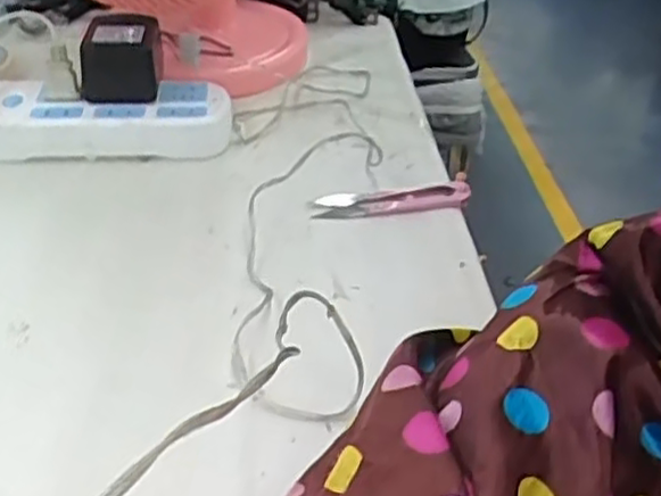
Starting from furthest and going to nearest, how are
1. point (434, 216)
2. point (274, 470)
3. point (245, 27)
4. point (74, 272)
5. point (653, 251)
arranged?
point (245, 27), point (434, 216), point (74, 272), point (274, 470), point (653, 251)

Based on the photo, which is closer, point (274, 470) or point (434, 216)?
point (274, 470)

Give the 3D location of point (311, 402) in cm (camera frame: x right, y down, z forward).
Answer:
(-0.9, 7.0, 35.4)

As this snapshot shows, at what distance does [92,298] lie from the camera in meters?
0.419

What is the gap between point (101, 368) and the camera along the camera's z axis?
1.236 ft

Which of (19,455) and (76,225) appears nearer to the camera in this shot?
(19,455)

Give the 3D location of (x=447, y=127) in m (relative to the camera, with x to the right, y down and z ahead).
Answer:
(0.224, -0.230, 1.496)

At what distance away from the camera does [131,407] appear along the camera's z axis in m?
0.357

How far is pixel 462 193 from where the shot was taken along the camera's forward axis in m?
0.507

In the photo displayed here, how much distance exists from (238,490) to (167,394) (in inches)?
2.50

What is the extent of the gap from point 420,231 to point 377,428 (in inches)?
8.96

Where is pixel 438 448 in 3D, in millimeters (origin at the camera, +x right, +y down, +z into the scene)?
(35, 65, 254)

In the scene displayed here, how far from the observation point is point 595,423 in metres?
0.273

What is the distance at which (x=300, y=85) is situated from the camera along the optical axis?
2.003 feet

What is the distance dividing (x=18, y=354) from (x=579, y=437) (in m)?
0.264

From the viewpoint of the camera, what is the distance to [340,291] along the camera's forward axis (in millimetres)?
432

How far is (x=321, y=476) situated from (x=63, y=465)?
0.117 meters

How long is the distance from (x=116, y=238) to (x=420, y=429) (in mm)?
270

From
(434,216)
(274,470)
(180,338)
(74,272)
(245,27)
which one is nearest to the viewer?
(274,470)

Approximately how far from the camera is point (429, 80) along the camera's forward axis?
1.429 m

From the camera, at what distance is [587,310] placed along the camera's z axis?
0.995 ft

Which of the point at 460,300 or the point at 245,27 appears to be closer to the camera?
the point at 460,300
